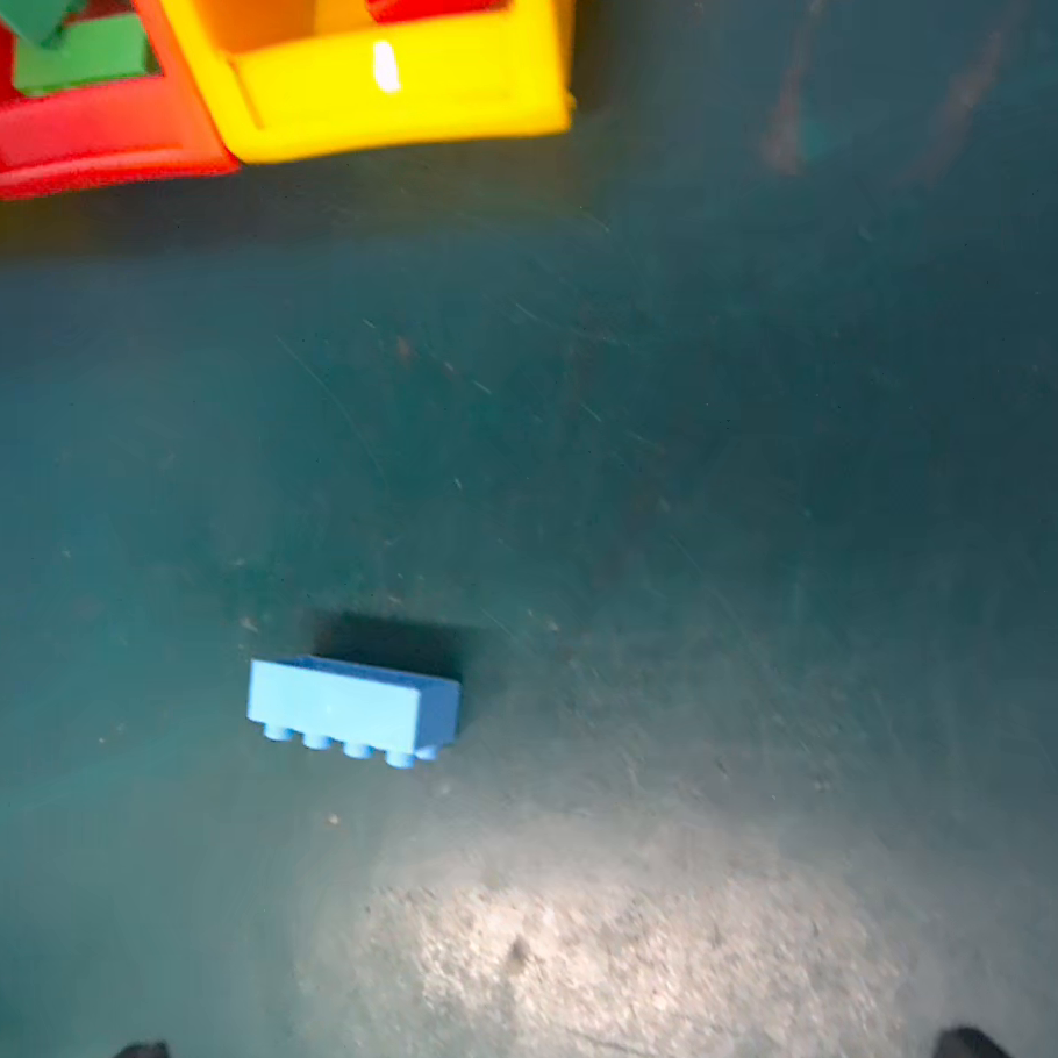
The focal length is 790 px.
Using pixel coordinates with the origin at the top-left corner, does the green brick seen at 102,48 have a larger x value than the blue lego seen at 312,698?
no
If an outpainting tool extended the scene outward past the blue lego seen at 312,698, away from the green brick seen at 102,48, which border would grow, left or right?
right
Would a gripper nudging the yellow bin seen at 312,83 straight to the image's vertical midline push it left or right?
right
